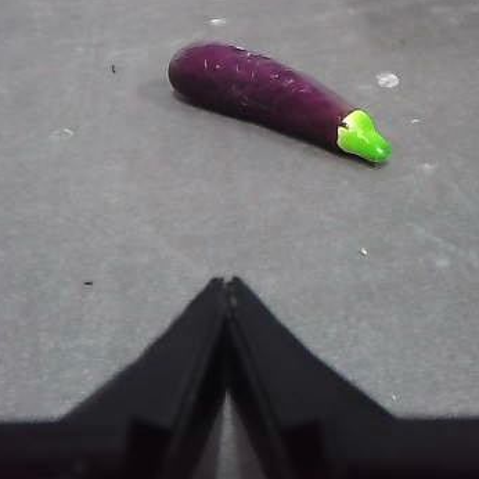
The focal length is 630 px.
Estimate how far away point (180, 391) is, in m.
0.08
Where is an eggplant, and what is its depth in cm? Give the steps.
Position in the image: (234, 80)
Edge pixels: (272, 128), (292, 69)
Size in the image = √((292 - 272)² + (128 - 69)²) = 62 px
Real size ≈ 3.9 cm
Distance from the camera = focal length · real size / size in the image = 630 · 3.9 / 62 = 39.6 cm
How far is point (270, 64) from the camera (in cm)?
39.8
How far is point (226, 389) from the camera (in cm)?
11.6
